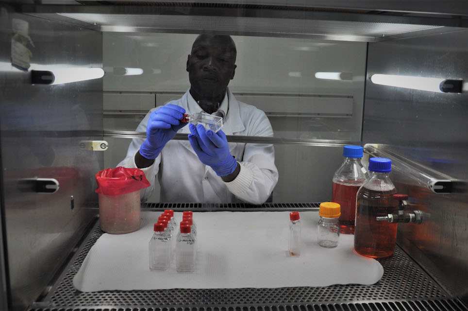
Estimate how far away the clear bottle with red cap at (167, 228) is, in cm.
113.7
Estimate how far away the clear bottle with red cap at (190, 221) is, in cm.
115.3
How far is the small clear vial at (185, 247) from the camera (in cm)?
110.6
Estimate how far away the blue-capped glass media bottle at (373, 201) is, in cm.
123.5
